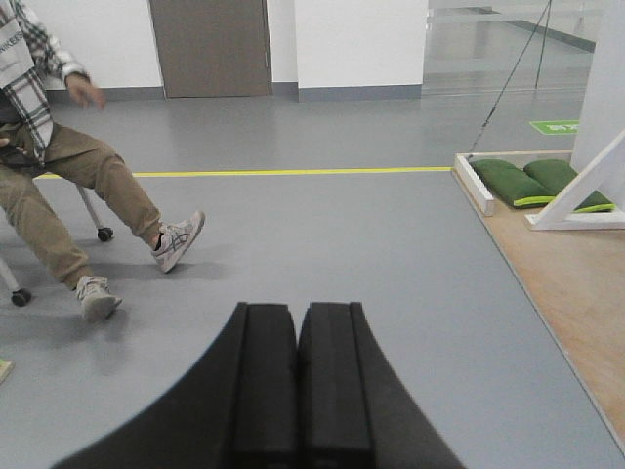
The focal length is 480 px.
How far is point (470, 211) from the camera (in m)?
2.092
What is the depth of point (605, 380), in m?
1.228
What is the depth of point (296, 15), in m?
3.569
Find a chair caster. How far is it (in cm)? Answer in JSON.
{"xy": [104, 234], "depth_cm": 201.3}
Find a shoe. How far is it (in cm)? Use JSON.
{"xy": [179, 236], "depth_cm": 173.7}
